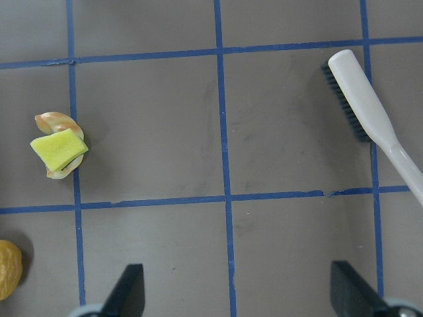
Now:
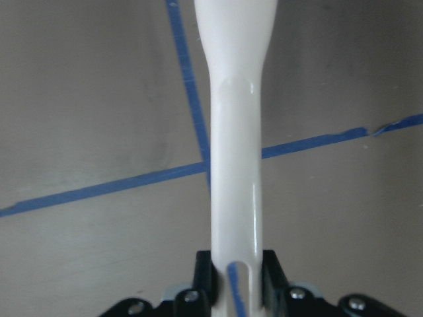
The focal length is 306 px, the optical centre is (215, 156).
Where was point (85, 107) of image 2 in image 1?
[168, 156]
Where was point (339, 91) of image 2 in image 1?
[307, 167]
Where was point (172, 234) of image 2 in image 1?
[200, 236]
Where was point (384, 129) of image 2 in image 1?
[333, 193]
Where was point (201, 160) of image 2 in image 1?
[224, 194]
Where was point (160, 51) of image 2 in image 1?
[211, 134]
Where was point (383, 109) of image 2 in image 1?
[334, 181]
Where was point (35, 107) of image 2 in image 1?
[144, 152]
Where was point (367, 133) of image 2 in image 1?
[323, 194]
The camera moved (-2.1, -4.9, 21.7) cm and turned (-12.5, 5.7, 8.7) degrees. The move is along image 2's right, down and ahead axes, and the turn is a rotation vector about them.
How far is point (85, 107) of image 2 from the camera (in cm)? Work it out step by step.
Match in image 1: (168, 156)
Lens distortion: small
Without the rotation = (168, 156) rotated by (12.5, -5.7, -8.7) degrees = (130, 98)
Shift in x = 130 - 85 = 45 px
Pixels from centre = 130 - 215 = -85 px
Depth = (focal length * move right - pixels from centre * move ahead) / shift = (306 * (-2.1) - (-85) * 21.7) / 45 = (-642.6 - (-1844.5)) / 45 = 1201.9 / 45 = 26.7 cm
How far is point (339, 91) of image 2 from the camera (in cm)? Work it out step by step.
Match in image 1: (307, 167)
Lens distortion: small
Without the rotation = (307, 167) rotated by (12.5, -5.7, -8.7) degrees = (272, 89)
Shift in x = 272 - 339 = -67 px
Pixels from centre = 272 - 215 = 57 px
Depth = (focal length * move right - pixels from centre * move ahead) / shift = (306 * (-2.1) - 57 * 21.7) / (-67) = (-642.6 - 1236.9) / (-67) = -1879.5 / (-67) = 28.1 cm
